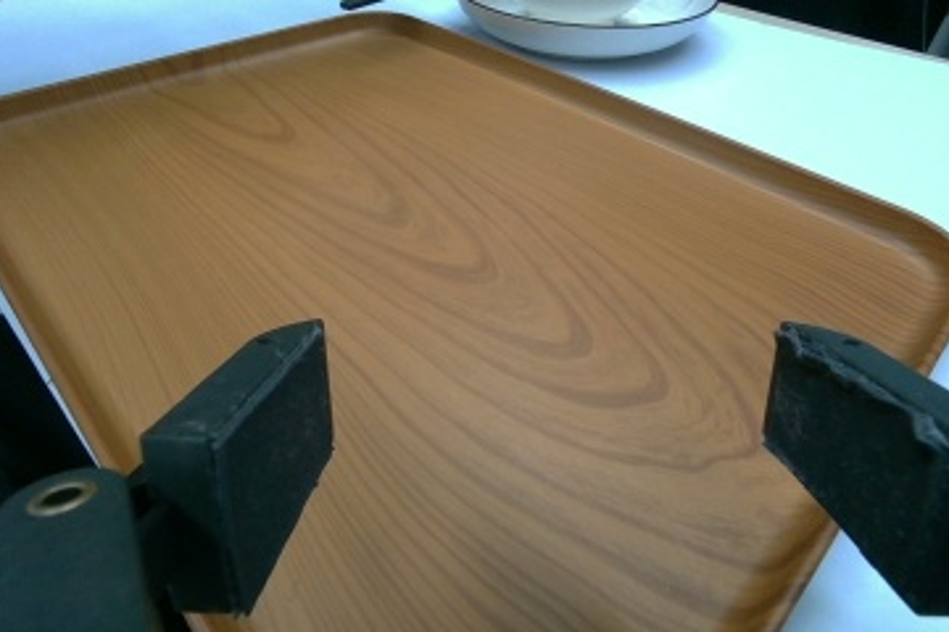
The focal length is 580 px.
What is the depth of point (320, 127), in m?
0.284
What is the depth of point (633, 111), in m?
0.289
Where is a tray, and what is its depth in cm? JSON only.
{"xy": [552, 256], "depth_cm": 21.6}
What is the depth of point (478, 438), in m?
0.158
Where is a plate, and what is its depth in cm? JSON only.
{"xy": [639, 35], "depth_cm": 33.0}
